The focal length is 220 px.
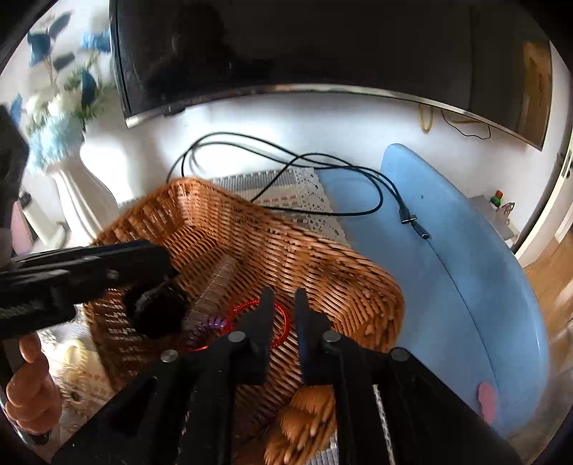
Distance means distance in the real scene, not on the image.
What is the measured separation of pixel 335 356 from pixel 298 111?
34.5 cm

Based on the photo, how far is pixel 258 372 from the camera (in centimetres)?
6.6

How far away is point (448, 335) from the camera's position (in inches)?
6.36

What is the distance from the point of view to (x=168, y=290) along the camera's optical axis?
15.8 cm

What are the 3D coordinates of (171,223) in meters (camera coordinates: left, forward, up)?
(0.150, 0.259, 0.019)

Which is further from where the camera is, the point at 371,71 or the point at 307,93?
the point at 307,93

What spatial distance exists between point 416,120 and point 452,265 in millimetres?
297

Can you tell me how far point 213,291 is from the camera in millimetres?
190

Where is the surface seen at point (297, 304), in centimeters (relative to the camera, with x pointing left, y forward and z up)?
(-0.5, 10.5, -3.3)

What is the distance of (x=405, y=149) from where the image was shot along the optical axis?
28.0 centimetres

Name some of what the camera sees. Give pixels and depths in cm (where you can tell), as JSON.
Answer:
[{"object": "red bracelet", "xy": [251, 308]}, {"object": "brown woven basket", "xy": [322, 261], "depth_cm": 16.7}, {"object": "purple coil band", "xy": [206, 327]}, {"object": "blue mat", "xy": [466, 268], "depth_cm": 18.4}, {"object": "white vase", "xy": [82, 193]}]

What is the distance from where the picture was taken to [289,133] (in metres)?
0.337

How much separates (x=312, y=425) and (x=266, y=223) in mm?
160

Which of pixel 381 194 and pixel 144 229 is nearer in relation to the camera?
pixel 144 229

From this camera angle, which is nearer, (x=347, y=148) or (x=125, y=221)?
(x=125, y=221)

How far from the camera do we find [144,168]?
32.8 cm

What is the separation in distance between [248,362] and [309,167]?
1.178 feet

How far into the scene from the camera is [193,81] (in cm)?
17.3
